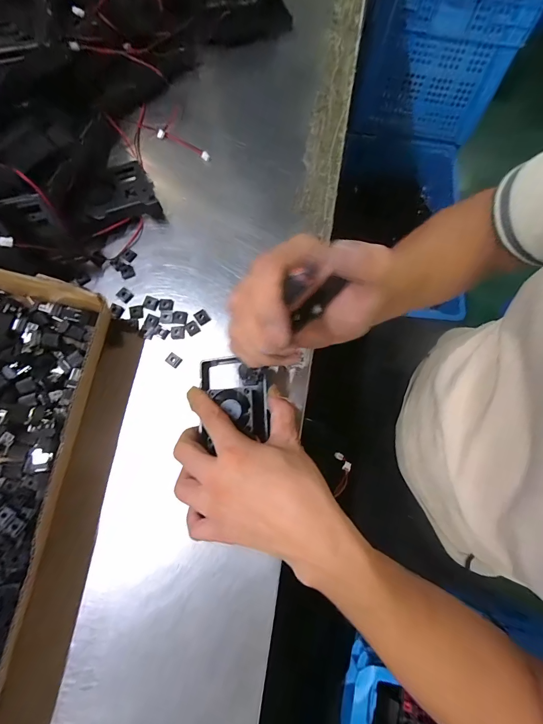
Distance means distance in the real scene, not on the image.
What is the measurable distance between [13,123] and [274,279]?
36.4 cm

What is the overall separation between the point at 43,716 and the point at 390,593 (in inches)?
13.07

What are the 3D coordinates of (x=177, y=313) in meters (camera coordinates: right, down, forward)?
(-0.098, -0.050, 0.335)

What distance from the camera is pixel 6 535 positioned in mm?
273

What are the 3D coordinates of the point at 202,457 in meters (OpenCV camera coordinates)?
(-0.053, 0.074, 0.248)

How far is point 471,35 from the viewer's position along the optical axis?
77.4 centimetres

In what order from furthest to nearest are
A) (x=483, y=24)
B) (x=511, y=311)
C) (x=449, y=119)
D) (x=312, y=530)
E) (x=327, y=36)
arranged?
(x=449, y=119) > (x=483, y=24) > (x=327, y=36) > (x=511, y=311) > (x=312, y=530)

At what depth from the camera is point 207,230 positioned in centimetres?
36.6

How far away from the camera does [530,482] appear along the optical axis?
278 mm

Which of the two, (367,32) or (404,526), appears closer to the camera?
(404,526)

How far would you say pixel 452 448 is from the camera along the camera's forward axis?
353 mm

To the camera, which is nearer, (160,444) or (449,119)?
(160,444)

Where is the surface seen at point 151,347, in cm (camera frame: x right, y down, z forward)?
(-12.6, -1.5, 33.8)

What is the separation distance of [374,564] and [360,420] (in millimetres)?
304

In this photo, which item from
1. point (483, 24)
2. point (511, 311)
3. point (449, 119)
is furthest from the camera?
point (449, 119)

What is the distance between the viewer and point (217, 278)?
1.139 feet

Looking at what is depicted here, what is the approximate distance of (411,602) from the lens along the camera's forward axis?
22.3 cm

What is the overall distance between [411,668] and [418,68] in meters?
1.195

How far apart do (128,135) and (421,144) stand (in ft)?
3.170

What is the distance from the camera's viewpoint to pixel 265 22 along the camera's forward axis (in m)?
0.420

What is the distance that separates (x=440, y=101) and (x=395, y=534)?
3.618 ft

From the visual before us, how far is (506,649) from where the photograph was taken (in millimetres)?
247

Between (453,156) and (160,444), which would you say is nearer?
(160,444)
